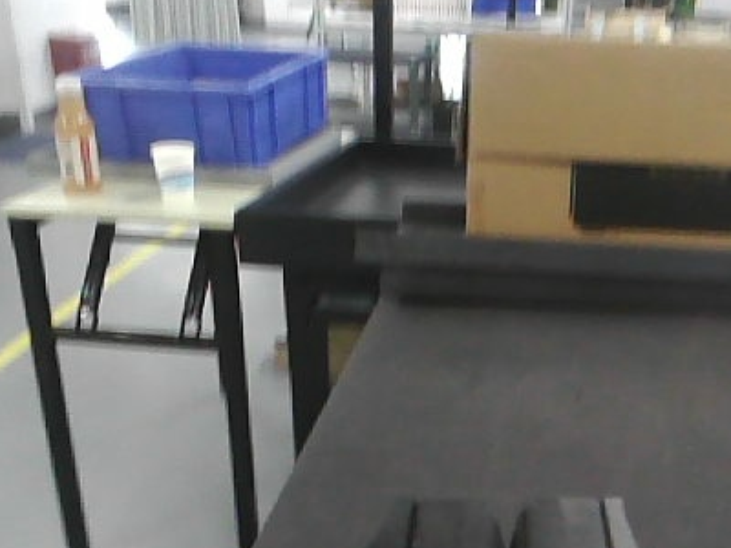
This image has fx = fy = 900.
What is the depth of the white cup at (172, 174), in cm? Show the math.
Physical size ~ 9.3 cm
Edges: (172, 141), (172, 200)
Apparent size = 200 - 141 = 59 px
Depth = focal length * physical size / apparent size = 900 * 9.3 / 59 = 141.9 cm
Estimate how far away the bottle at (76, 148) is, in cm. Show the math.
Physical size ~ 18.0 cm
Edges: (66, 75), (83, 190)
Apparent size = sqrt((83 - 66)**2 + (190 - 75)**2) = 116 px
Depth = focal length * physical size / apparent size = 900 * 18.0 / 116 = 139.7 cm
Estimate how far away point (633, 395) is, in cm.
79.5
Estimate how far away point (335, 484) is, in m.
0.660
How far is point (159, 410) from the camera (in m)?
2.196
